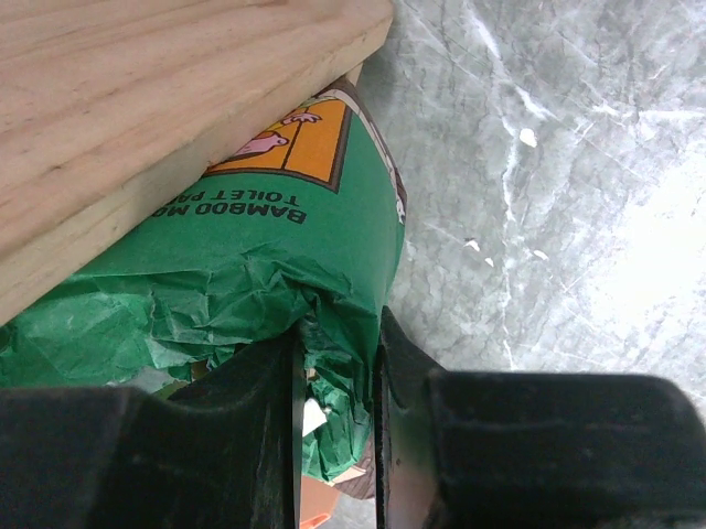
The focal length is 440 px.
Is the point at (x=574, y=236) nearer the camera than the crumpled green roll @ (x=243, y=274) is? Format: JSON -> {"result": false}
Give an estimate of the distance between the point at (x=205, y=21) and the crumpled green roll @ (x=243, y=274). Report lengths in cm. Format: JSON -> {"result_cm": 9.5}
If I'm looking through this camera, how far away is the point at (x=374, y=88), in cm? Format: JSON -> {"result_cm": 24.3}
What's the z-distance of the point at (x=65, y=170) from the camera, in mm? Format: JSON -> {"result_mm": 90}
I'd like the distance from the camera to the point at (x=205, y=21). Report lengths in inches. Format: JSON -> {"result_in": 5.7}
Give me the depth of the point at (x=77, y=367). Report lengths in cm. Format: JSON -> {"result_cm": 11.4}
